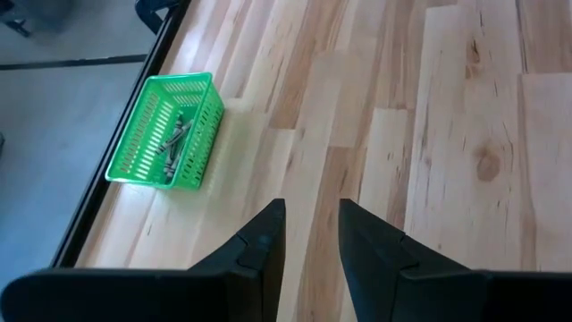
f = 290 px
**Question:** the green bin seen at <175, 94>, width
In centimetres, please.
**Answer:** approx. 11.6 cm

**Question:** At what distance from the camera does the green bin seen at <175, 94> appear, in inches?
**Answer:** approx. 16.2 in

